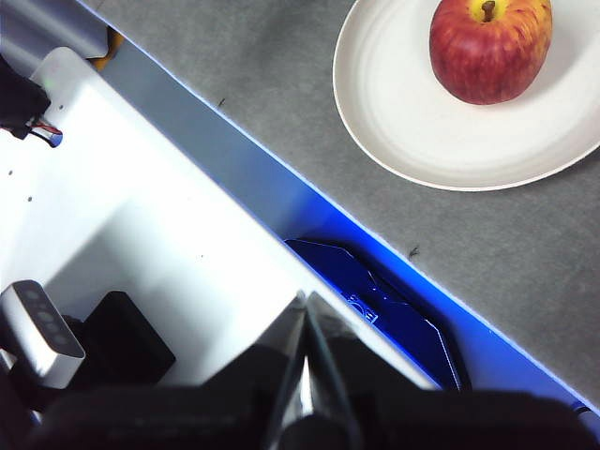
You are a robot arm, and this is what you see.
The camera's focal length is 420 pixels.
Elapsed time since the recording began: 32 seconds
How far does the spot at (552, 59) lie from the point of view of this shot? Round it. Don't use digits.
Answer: Twenty-nine centimetres.
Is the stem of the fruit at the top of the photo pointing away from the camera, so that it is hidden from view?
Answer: No, the stem of the fruit is visible.
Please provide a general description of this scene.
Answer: A red and yellow apple rests on a pale plate, which sits on a grey surface in the upper right. A white panel and a blue-lit gap run diagonally across the photo, with several black and silver parts on the left. Dark gripper parts appear at the bottom edge.
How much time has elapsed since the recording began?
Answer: The elapsed time since the recording began is 32 seconds.
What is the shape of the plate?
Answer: The plate is round.
